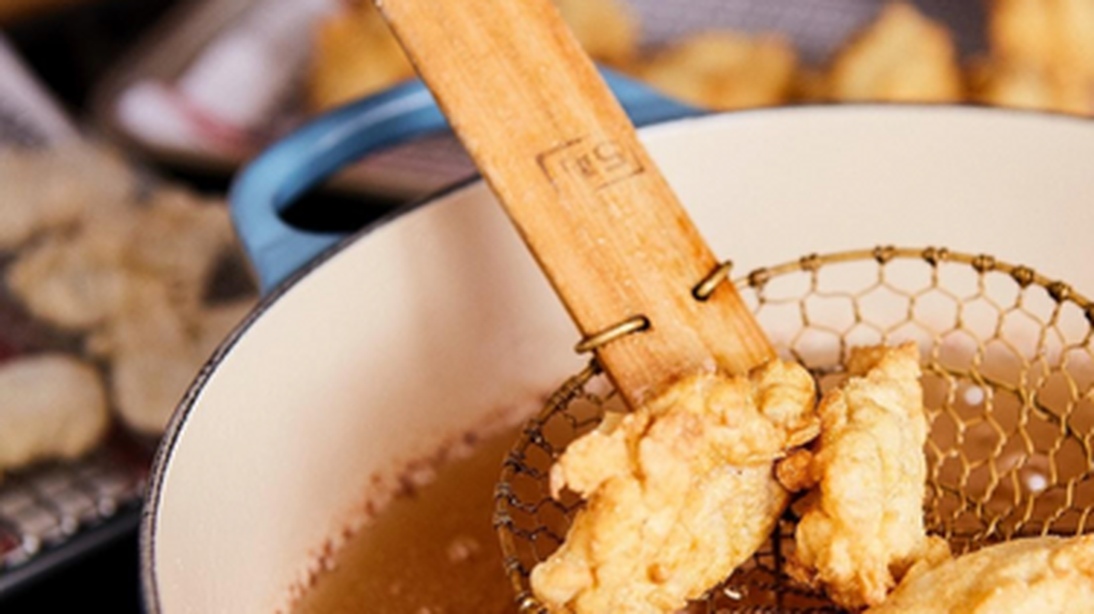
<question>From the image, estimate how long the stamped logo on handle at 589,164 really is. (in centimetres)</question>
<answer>2.0</answer>
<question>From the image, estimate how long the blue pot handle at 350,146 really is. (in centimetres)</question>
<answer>10.3</answer>
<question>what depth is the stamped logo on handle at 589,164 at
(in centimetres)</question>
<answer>41.3</answer>
